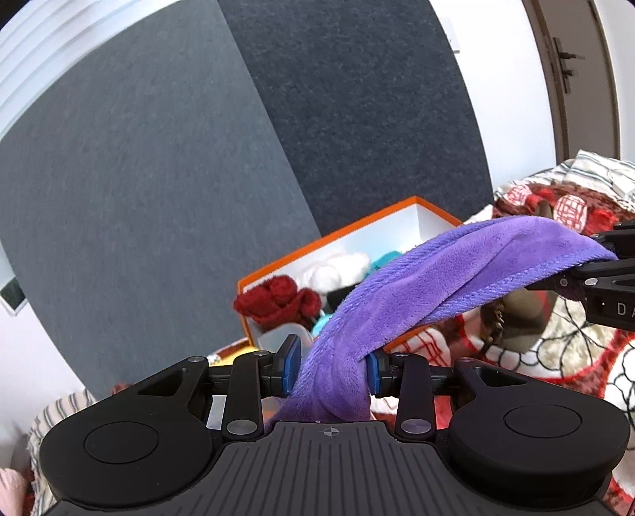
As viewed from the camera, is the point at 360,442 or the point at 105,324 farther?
the point at 105,324

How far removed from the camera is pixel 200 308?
459 mm

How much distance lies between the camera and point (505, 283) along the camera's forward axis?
4.95 inches

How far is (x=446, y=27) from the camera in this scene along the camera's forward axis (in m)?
0.431

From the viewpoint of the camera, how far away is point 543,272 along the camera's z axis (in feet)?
0.394

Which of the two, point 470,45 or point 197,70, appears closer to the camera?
point 197,70

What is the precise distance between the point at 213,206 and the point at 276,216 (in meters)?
0.100

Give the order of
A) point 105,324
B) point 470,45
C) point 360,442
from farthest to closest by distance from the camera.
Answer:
point 470,45
point 105,324
point 360,442

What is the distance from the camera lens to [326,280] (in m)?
0.391

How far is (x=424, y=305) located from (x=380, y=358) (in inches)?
1.27

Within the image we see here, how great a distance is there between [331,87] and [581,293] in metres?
0.439

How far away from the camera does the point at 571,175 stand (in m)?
0.445

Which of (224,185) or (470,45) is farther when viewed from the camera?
(470,45)

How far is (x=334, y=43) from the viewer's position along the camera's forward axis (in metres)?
0.378

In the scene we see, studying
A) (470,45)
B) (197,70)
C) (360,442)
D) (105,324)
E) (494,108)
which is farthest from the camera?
(494,108)

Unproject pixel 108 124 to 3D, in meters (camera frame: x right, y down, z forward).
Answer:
(-0.350, -0.230, 0.330)

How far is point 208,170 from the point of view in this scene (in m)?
0.402

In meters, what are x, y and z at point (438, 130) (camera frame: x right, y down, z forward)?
(0.196, -0.250, 0.468)

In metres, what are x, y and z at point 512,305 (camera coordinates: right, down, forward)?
(0.198, 0.038, 0.277)

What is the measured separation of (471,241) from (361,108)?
0.388 meters

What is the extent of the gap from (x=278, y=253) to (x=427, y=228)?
0.250 m

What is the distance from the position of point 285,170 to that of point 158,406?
41.5 centimetres

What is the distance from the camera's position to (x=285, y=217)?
45.4 cm
